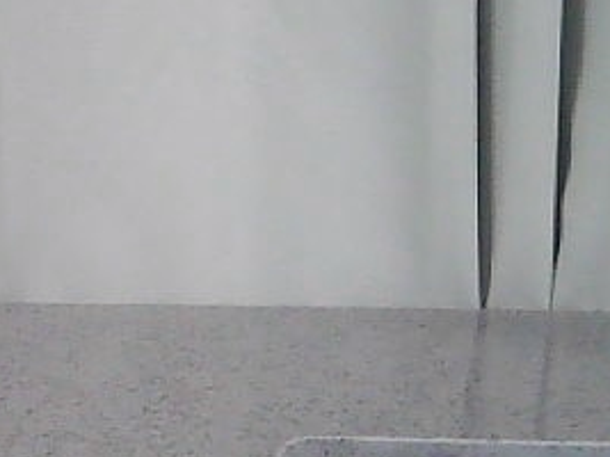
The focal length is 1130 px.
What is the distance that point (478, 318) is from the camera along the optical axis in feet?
2.01

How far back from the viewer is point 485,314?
2.040 feet

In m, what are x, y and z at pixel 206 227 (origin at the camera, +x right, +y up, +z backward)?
(-0.057, 0.001, -0.659)

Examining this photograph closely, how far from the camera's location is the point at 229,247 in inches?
26.09

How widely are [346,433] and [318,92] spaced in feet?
0.76

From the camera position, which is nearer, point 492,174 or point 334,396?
point 334,396

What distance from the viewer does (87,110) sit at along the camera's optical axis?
24.97 inches

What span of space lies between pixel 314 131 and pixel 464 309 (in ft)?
0.43

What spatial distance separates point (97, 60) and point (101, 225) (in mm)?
97

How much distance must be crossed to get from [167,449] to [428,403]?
12.8 centimetres

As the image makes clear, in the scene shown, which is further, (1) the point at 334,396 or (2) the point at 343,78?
(2) the point at 343,78

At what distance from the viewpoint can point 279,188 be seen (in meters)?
0.66

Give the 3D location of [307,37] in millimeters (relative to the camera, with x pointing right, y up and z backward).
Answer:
(1, 106, -634)

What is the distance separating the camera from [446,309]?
0.63 meters

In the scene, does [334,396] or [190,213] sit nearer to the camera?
[334,396]

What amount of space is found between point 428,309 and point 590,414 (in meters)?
0.13

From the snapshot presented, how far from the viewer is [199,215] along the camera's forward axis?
657 mm

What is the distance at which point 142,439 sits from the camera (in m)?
0.46

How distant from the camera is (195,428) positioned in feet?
1.55

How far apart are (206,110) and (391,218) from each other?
12.4cm

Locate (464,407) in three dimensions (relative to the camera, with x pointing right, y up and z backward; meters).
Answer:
(0.070, -0.080, -0.512)
